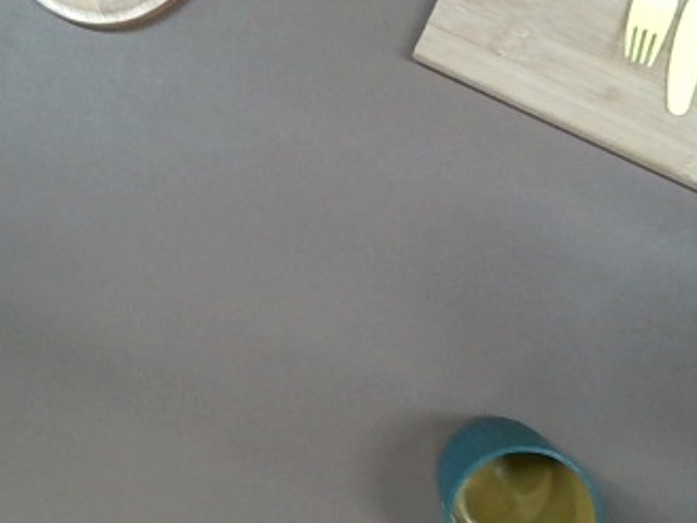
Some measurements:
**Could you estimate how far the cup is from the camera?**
The camera is 20.6 inches from the cup.

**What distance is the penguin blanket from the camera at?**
I'd need a view that shows the penguin blanket, and this one doesn't.

